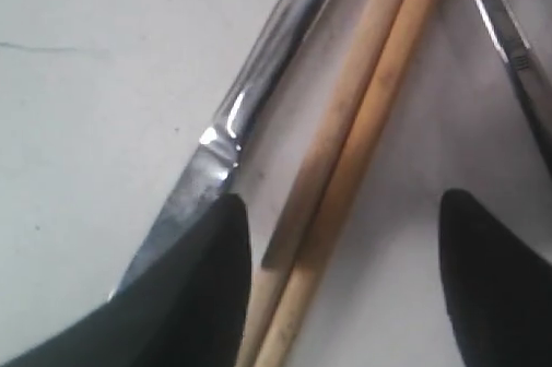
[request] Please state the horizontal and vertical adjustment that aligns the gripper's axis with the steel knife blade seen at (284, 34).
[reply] 1.2 centimeters to the left, 4.5 centimeters up
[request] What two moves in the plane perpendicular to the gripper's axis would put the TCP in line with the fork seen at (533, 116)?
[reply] 4.8 centimeters to the right, 2.8 centimeters up
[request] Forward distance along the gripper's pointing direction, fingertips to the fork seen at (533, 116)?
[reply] 2.0 centimeters
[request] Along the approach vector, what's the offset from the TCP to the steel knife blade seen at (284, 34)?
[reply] 3.3 centimeters
